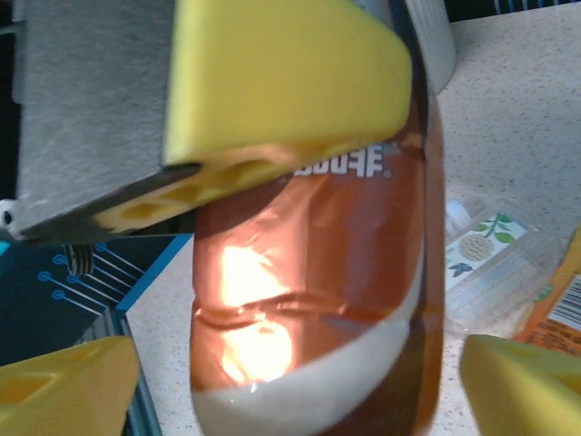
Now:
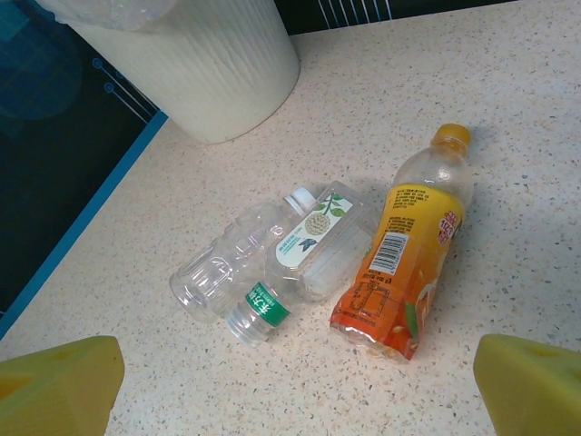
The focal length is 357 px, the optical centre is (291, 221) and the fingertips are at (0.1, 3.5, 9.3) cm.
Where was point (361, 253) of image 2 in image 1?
[525, 292]
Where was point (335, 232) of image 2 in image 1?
[498, 262]
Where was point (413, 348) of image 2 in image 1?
out of view
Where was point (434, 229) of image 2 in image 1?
out of view
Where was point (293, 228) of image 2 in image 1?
[446, 247]
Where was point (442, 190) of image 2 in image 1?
out of view
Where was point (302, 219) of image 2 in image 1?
[454, 238]
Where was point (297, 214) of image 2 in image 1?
[447, 231]
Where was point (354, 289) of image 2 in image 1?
[523, 338]
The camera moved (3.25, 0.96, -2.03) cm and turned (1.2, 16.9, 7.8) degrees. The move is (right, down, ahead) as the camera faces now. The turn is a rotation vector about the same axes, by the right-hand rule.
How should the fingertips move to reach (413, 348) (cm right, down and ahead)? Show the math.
In image 1: out of view, so can't triangulate
Estimated depth ~ 23.9 cm
Right of the camera = (x - centre x) * depth / focal length = (413 - 291) * 23.9 / 357 = 8.2 cm
Down from the camera = (y - centre y) * depth / focal length = (348 - 221) * 23.9 / 357 = 8.5 cm
From the fingertips = (right, down, depth) - fingertips = (8.2, 8.5, 23.9) - (0.1, 3.5, 9.3) = (8.1, 5.0, 14.6) cm
Is that point where the fingertips would close? no
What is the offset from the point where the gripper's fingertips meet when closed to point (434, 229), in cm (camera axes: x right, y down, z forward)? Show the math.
In image 1: out of view, so can't triangulate
Estimated depth ~ 25.7 cm
Right of the camera = (x - centre x) * depth / focal length = (434 - 291) * 25.7 / 357 = 10.3 cm
Down from the camera = (y - centre y) * depth / focal length = (229 - 221) * 25.7 / 357 = 0.6 cm
From the fingertips = (right, down, depth) - fingertips = (10.3, 0.6, 25.7) - (0.1, 3.5, 9.3) = (10.2, -2.9, 16.4) cm
Is that point where the fingertips would close? no
